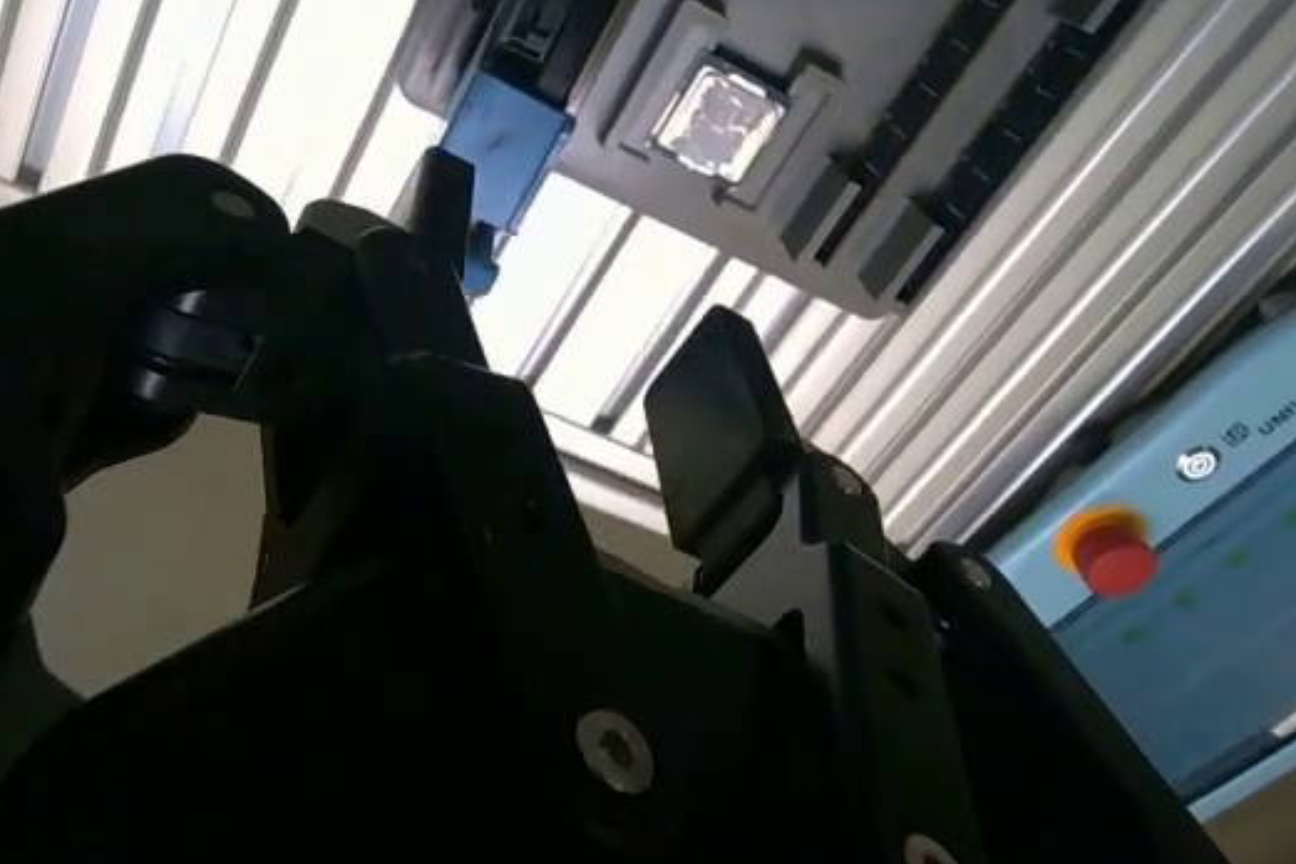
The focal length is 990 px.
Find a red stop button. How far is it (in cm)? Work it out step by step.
Position in the image: (1116, 557)
Edge pixels: (1087, 582), (1140, 536)
Size in the image = √((1140 - 1087)² + (582 - 536)²) = 70 px
Actual size ≈ 2.7 cm
Depth = focal length · actual size / size in the image = 990 · 2.7 / 70 = 38.2 cm
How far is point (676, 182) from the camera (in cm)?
34.5
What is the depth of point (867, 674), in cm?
8.0
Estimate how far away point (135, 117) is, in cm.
33.9
